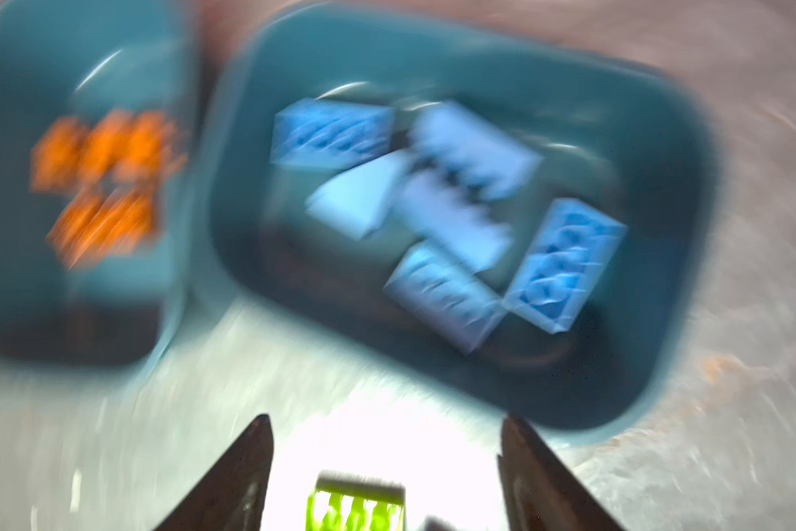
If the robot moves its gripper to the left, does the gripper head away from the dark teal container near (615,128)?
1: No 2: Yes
2
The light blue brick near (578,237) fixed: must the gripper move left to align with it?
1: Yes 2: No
2
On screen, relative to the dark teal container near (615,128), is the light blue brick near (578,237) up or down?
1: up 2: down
2
